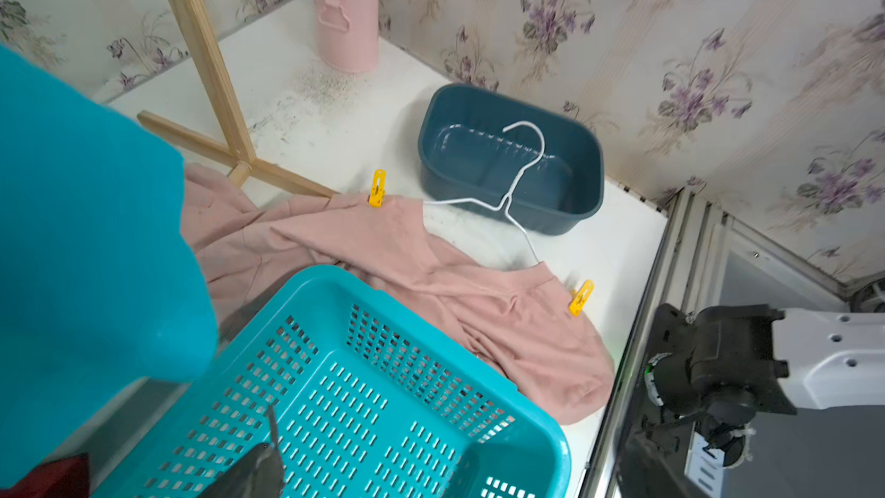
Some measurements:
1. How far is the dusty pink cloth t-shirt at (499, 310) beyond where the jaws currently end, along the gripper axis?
Something like 25.9cm.
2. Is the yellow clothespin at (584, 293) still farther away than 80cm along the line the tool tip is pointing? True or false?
False.
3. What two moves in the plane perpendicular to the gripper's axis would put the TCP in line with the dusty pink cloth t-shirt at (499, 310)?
You'd move 5.1cm to the right and 13.6cm down.
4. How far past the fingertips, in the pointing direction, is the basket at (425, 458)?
Close to 16.4cm.
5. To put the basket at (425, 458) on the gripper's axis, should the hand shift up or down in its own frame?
To aim directly at the basket at (425, 458), the end effector must shift, in its own frame, down.
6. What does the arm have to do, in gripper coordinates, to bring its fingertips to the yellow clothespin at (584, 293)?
Go 16.2cm to the right, 14.7cm down and 31.0cm forward.
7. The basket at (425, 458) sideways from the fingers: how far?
2.7cm to the left, more or less.
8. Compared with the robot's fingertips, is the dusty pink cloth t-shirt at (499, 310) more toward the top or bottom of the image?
The dusty pink cloth t-shirt at (499, 310) is closer to the top edge than the robot's fingertips.
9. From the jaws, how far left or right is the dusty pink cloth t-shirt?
I'd say 5.1cm to the right.
